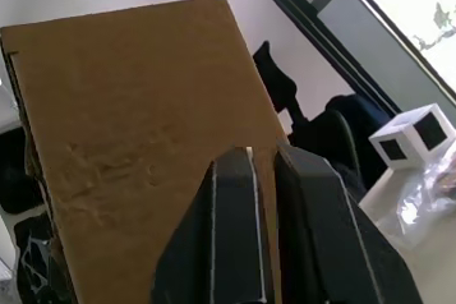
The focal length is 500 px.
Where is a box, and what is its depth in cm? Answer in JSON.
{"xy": [406, 142], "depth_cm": 71.0}
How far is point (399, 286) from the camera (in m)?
0.06
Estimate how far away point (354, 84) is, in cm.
112.1
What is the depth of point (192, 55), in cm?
13.6
